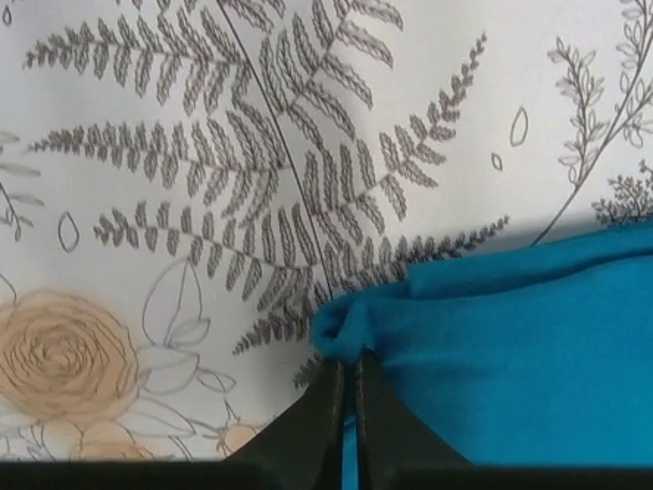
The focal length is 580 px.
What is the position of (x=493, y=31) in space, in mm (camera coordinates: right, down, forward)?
(37, -47, 128)

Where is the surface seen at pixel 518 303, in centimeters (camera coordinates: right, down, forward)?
(4.6, 1.4, 13.6)

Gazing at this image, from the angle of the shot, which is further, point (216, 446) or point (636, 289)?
point (216, 446)

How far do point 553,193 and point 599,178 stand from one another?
1.2cm

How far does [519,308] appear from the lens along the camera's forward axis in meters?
0.136

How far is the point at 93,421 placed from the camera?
0.516 ft

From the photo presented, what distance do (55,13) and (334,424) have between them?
99mm

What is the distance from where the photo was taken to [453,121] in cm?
13.5

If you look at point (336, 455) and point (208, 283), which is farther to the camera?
point (208, 283)

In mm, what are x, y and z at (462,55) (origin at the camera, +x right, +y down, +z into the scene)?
(30, -42, 130)

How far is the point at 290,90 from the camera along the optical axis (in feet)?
0.428

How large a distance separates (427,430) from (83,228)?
94mm

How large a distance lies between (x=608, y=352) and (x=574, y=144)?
5.2 cm

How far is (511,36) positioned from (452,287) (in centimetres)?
5.8

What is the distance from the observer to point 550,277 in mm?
137

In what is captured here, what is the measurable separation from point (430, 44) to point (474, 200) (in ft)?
0.125

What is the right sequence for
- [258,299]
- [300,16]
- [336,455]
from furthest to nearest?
[258,299], [300,16], [336,455]

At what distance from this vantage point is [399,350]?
141 millimetres

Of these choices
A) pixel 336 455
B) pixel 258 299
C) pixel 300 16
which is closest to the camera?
pixel 336 455

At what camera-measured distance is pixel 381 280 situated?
14.8 cm

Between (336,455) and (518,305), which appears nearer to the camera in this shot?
(336,455)

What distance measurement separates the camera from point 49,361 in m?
0.150

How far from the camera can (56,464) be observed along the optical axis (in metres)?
0.035
